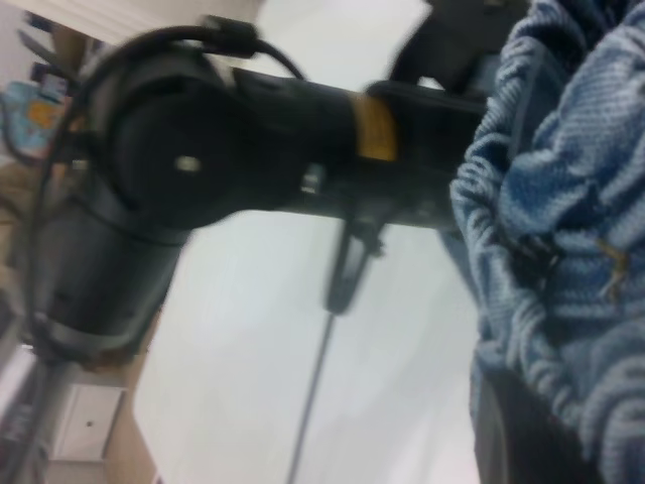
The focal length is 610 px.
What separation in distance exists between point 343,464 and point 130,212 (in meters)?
0.335

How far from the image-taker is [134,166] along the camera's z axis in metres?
0.248

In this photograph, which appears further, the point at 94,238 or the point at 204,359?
the point at 204,359

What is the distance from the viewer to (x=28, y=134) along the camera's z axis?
267.1 centimetres

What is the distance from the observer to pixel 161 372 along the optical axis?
86.7 centimetres

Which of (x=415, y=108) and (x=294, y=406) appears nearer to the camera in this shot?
(x=415, y=108)

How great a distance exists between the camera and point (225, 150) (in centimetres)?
25.8

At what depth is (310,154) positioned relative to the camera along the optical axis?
0.919 feet

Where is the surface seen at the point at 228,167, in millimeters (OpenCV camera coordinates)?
(-38, -34, 261)

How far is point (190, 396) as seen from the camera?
2.541 feet

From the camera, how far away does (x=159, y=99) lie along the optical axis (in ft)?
0.805

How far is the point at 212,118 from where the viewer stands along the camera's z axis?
25.3 centimetres

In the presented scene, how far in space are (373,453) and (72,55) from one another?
96.44 inches

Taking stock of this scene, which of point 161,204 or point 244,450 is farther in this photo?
point 244,450

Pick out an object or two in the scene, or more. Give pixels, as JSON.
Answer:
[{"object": "gathered elastic waistband", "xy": [564, 231]}]

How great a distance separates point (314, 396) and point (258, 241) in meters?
0.225

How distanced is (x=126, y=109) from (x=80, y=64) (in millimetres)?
2528

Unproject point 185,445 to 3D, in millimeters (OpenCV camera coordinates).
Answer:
(-161, 241, 756)
